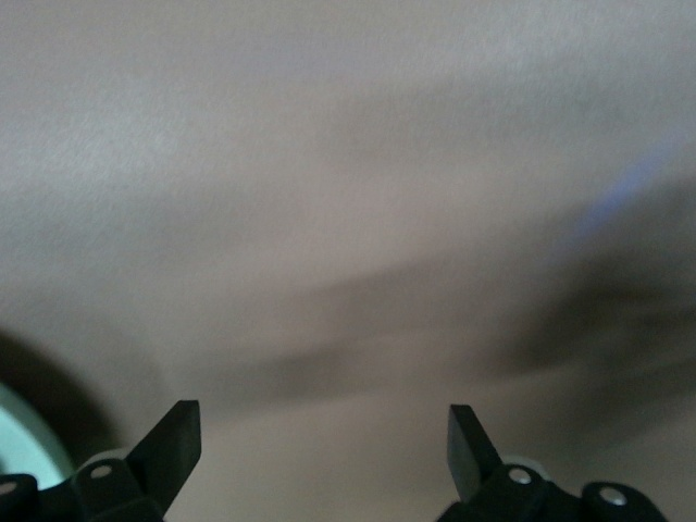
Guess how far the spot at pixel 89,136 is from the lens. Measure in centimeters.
18.6
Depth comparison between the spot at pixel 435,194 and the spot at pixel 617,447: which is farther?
spot at pixel 617,447
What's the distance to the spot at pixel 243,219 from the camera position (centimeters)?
19.9
